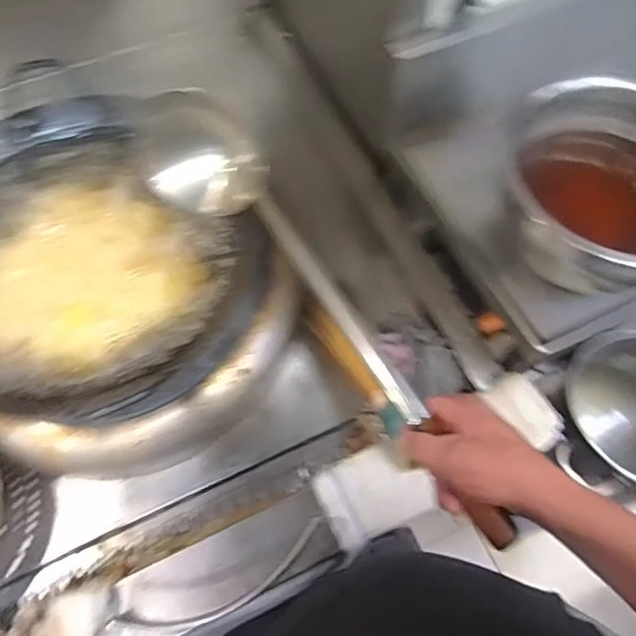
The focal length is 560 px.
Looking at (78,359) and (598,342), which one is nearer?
(78,359)

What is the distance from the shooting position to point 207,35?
1.078 meters

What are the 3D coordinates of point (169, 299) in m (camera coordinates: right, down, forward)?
(-0.175, -0.021, 0.661)

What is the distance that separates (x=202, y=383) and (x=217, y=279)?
155 millimetres

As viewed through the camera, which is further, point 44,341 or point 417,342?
point 417,342

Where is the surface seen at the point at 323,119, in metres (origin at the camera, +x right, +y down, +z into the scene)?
(0.009, -0.343, 0.973)

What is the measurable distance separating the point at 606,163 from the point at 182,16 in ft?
2.647

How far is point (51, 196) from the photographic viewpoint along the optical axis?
2.350 feet

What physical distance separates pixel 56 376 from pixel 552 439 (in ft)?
1.951

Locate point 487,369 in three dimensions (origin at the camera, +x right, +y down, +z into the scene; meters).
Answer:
(0.228, 0.069, 0.753)

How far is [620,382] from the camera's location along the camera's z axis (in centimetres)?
102.3

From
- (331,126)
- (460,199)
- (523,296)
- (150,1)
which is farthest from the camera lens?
(150,1)

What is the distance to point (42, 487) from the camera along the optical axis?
0.732m

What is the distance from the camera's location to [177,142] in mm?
569

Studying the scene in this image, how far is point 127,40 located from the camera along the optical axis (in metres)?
1.111

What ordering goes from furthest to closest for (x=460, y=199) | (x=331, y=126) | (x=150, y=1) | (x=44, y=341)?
(x=150, y=1)
(x=331, y=126)
(x=460, y=199)
(x=44, y=341)

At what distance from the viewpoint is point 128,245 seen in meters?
0.686

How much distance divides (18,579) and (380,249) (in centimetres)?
65.9

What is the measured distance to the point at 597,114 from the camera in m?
0.718

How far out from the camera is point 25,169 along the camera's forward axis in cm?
73.6

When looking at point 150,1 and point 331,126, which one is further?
point 150,1

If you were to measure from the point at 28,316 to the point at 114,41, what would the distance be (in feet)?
2.368

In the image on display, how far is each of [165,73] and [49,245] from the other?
600 millimetres
